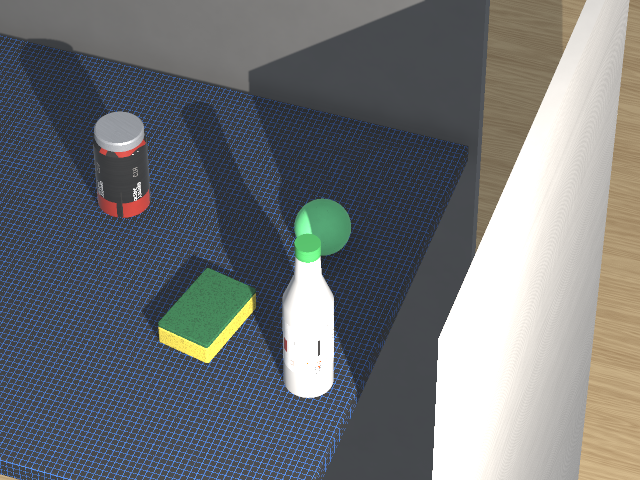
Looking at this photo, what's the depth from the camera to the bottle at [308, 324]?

around 3.01 m

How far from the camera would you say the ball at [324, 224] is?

around 3.22 m

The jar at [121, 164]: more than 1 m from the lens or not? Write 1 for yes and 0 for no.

1

